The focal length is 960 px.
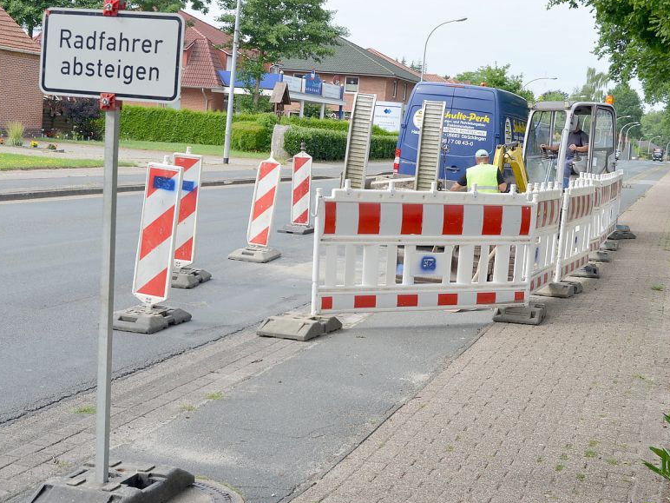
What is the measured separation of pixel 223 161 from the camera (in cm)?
3688

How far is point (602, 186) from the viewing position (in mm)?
14320

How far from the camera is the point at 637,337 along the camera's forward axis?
29.6 ft

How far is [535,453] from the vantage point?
17.7 feet

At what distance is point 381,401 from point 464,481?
1.66 meters

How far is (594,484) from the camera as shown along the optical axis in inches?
193

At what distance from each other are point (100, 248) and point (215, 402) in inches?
296

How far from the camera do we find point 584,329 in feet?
30.6

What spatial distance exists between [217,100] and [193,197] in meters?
64.9

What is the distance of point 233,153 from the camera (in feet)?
147

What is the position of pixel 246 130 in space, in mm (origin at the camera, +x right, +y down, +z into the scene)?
(-4349, -5898, 46763)

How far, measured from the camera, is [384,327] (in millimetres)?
9131

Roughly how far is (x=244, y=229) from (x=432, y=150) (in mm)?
3710

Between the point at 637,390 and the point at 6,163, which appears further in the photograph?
the point at 6,163

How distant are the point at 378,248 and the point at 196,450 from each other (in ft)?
12.2

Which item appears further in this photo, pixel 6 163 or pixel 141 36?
pixel 6 163

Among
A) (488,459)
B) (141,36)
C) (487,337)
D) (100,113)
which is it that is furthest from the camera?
(100,113)

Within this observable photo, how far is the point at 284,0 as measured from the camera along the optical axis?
56091mm

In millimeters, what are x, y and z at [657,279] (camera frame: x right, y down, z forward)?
(4549, 392, 13489)

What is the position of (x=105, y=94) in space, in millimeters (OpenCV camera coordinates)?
(-1011, -692, 4213)

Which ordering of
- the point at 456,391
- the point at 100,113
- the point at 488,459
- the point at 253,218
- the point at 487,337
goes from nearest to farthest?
the point at 488,459 < the point at 456,391 < the point at 487,337 < the point at 253,218 < the point at 100,113

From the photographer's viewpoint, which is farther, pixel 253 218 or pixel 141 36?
pixel 253 218

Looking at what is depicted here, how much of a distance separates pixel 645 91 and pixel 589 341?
32070mm
